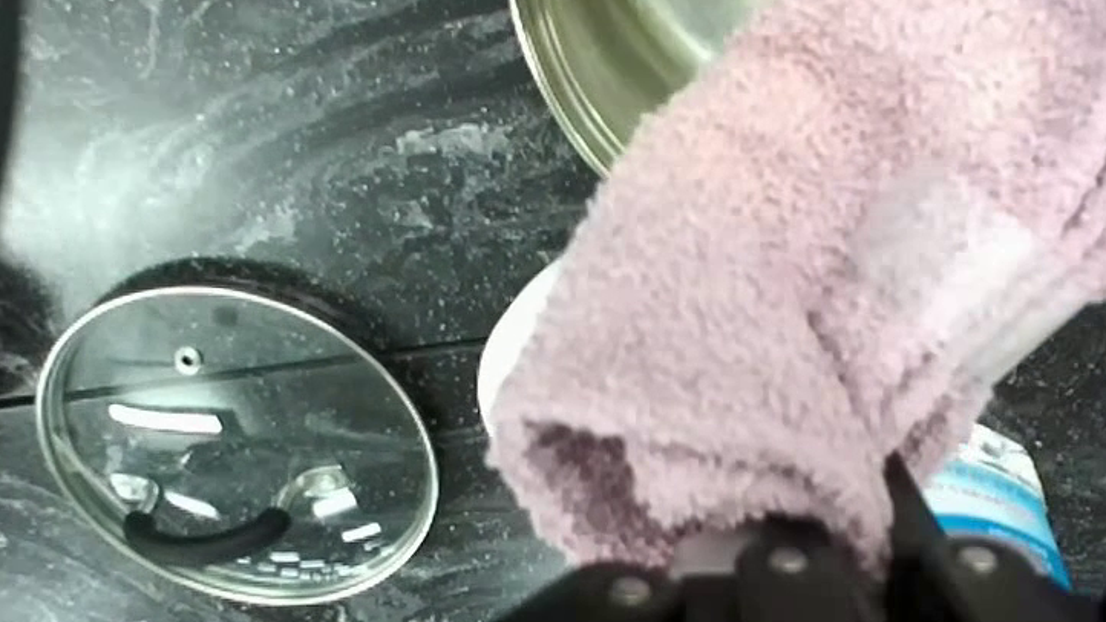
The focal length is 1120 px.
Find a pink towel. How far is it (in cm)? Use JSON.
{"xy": [1039, 60], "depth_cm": 15.3}
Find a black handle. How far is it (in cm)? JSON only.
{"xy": [250, 538], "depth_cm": 42.6}
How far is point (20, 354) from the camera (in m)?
0.465
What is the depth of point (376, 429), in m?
0.476
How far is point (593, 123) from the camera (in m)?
0.293
